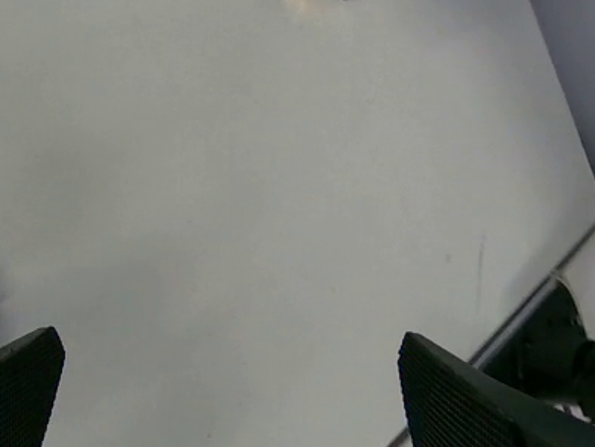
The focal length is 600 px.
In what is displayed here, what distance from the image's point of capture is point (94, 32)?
1.221ft

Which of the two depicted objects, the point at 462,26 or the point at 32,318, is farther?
the point at 462,26

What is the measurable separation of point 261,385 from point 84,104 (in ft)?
0.728

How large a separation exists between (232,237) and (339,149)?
0.404ft

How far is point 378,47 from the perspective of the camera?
0.521m

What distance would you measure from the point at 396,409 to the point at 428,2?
14.36 inches

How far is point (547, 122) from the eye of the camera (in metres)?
0.661

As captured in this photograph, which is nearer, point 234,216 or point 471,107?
point 234,216

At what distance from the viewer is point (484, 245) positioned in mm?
576

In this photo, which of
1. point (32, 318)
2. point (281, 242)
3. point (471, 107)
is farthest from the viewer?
point (471, 107)

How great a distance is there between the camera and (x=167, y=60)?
1.314 feet

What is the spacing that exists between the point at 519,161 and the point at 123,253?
428 millimetres

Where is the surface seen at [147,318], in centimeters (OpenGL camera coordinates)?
(-9.5, -6.1, -37.0)

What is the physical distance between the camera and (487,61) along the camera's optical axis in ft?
2.003

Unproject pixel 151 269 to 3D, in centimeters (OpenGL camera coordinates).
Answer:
(-9.4, -3.0, -37.5)

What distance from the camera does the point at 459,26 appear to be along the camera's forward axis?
0.589 meters

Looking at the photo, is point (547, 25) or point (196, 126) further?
point (547, 25)

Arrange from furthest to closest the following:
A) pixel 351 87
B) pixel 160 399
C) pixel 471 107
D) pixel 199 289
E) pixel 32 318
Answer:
pixel 471 107 → pixel 351 87 → pixel 199 289 → pixel 160 399 → pixel 32 318

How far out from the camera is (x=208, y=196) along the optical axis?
0.406 meters

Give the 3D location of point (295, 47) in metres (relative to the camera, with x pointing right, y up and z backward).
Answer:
(-0.003, 0.134, -0.468)

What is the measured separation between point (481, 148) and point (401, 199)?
0.125 metres

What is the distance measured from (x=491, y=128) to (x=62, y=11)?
41.0 centimetres

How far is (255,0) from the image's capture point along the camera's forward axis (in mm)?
450
